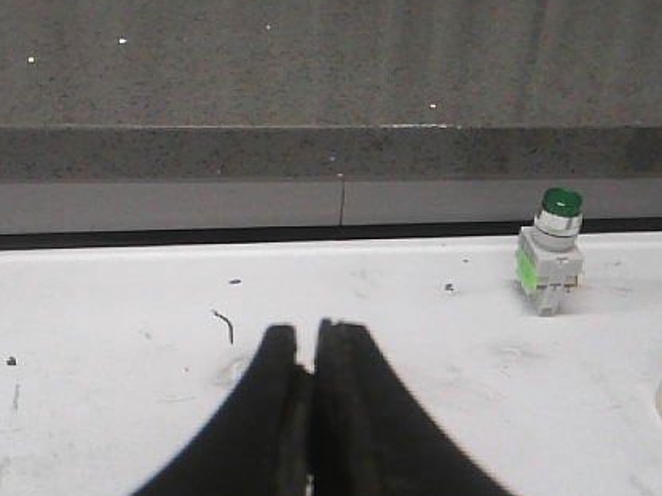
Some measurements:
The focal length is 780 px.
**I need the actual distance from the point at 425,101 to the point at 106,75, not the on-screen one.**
233 millimeters

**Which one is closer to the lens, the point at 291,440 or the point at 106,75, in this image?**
the point at 291,440

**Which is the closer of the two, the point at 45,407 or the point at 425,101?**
the point at 45,407

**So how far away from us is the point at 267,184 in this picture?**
547 millimeters

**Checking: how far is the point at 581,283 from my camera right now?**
549 millimeters

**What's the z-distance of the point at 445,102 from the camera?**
557 millimeters

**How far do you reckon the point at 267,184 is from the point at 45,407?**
207 millimeters

